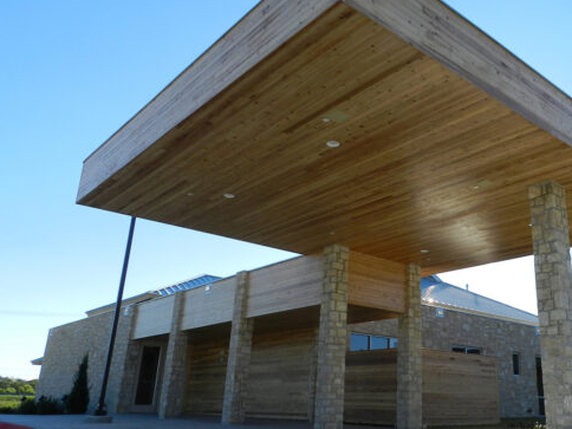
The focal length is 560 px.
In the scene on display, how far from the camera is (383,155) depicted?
400 inches

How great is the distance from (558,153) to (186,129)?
6439 mm

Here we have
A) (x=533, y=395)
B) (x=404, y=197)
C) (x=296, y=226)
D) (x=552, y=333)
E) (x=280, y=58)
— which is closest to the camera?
(x=280, y=58)

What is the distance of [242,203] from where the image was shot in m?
13.4

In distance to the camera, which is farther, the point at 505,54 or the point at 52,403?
the point at 52,403

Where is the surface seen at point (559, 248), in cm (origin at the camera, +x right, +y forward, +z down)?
(532, 1026, 68)

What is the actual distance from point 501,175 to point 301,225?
565 centimetres

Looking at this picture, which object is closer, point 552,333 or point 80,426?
point 552,333

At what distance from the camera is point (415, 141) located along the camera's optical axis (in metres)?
9.40

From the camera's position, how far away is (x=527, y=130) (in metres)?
8.57

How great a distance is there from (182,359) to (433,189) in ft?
49.4

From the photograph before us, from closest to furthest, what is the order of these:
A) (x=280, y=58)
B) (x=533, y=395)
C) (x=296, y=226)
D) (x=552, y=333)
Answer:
1. (x=280, y=58)
2. (x=552, y=333)
3. (x=296, y=226)
4. (x=533, y=395)

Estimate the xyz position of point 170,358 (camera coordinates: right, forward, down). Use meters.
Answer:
(-4.35, 22.97, 5.58)

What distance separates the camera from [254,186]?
40.0 ft

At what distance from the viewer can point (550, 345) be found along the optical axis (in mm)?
9895

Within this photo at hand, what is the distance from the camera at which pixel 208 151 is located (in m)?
10.6

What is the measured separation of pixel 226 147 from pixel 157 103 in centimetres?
149

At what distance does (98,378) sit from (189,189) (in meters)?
19.0

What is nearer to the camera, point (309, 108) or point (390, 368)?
point (309, 108)

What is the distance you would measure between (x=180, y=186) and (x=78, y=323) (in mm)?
22028

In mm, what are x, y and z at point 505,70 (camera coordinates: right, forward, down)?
(3320, 8134, -2216)

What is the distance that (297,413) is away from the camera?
20471mm

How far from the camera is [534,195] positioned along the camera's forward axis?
35.5 ft
